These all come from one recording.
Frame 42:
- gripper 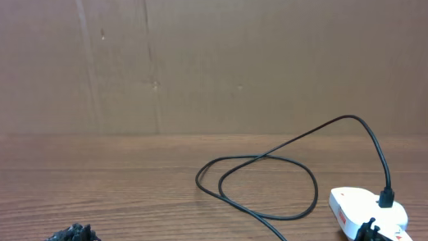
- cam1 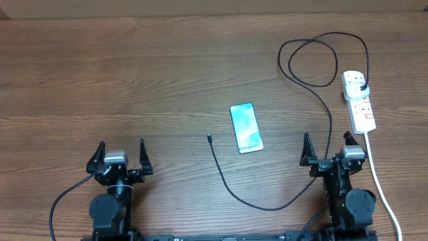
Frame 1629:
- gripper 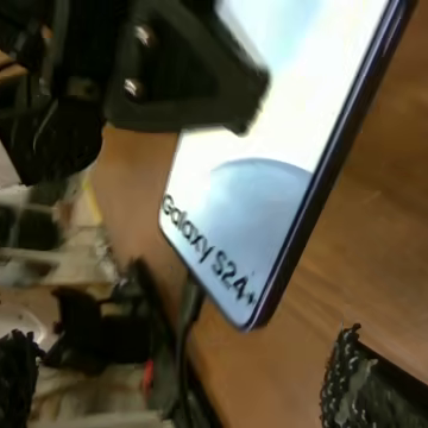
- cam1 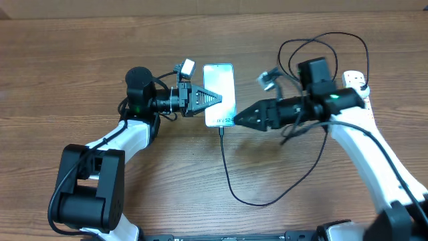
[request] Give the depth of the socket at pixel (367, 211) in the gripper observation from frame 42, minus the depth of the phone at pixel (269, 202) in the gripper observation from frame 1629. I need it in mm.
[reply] 188
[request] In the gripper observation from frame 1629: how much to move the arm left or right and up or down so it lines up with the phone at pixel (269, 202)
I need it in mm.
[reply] 24 to the right, 26 up
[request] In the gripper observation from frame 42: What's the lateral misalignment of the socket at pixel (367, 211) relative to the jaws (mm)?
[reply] 162 to the right
